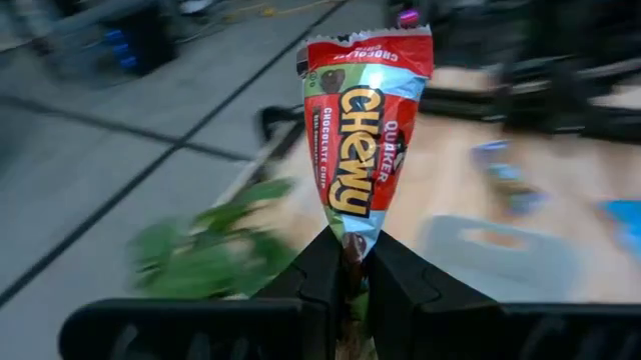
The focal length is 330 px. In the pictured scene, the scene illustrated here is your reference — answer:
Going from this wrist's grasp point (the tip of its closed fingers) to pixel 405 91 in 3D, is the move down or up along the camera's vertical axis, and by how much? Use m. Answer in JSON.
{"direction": "up", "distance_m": 0.043}

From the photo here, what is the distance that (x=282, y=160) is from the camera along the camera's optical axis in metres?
0.558

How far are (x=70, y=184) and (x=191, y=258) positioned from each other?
2311mm

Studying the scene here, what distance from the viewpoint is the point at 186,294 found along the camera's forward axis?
0.269 metres

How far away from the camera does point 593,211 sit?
1.350 feet

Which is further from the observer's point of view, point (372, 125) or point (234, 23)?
point (234, 23)

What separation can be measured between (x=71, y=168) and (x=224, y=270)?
2.480 metres

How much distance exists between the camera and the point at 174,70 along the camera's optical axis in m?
3.103

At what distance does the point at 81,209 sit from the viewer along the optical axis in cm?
185.7

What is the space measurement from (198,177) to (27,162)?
1391 mm

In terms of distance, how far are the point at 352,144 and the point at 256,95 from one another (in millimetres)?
2640

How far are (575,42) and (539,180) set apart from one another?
19.0cm

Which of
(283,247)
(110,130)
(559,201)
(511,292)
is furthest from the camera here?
(110,130)

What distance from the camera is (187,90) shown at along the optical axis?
2.771 meters

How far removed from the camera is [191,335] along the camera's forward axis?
3.5 centimetres

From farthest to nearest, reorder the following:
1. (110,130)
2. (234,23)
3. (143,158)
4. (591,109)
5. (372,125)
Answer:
(234,23)
(110,130)
(143,158)
(591,109)
(372,125)

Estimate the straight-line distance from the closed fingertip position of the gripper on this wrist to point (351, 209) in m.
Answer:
0.027

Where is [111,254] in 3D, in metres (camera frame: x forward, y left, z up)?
(1.607, 1.056, -0.356)

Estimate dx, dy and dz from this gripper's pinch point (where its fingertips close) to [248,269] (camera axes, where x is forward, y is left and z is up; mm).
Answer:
(177, 75, -57)

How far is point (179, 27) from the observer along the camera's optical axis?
3396 mm

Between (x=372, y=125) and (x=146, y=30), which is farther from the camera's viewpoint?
(x=146, y=30)

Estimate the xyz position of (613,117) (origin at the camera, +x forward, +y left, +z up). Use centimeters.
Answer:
(50.4, -45.6, 10.4)

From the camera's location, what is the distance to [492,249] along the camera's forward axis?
0.335 m

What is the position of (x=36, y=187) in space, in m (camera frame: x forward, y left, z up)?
(2.055, 1.834, -0.026)

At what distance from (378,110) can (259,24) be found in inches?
164.58

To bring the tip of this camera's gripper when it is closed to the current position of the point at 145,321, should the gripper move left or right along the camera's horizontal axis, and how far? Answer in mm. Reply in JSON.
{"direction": "left", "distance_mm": 29}

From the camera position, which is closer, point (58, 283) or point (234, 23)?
point (58, 283)
